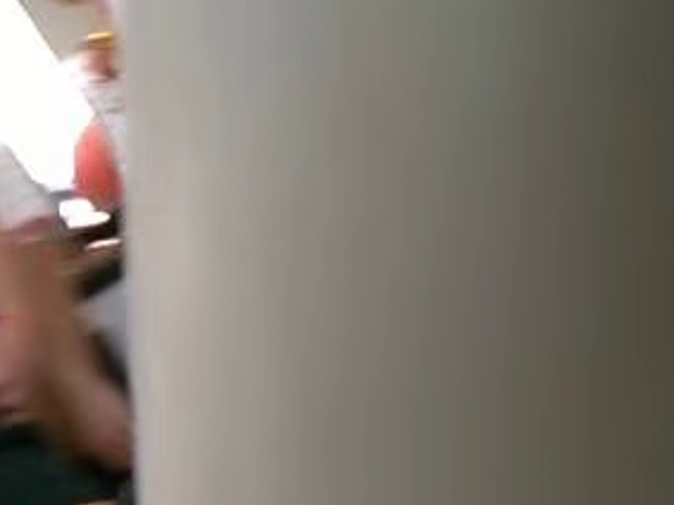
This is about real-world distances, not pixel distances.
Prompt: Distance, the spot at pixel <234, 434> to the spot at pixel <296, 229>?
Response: About 0.012 m.

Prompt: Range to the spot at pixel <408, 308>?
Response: About 0.052 m.

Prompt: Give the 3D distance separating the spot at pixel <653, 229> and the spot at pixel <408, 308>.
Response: About 0.014 m.

